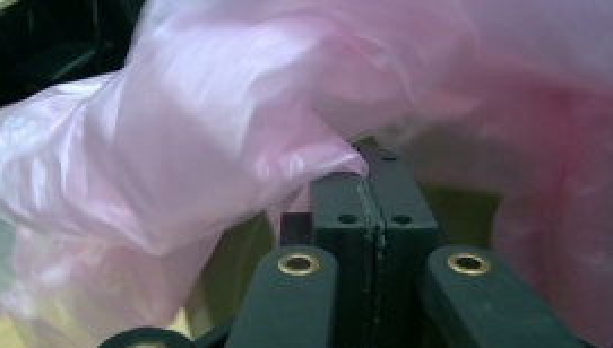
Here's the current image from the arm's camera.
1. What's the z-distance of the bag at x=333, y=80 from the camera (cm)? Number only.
11.3
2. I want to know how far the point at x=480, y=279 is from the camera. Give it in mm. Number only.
69
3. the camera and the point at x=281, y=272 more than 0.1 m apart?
nope
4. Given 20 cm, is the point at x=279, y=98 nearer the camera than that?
yep
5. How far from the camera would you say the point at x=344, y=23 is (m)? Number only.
0.118
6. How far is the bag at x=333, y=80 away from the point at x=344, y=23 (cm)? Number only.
1.5
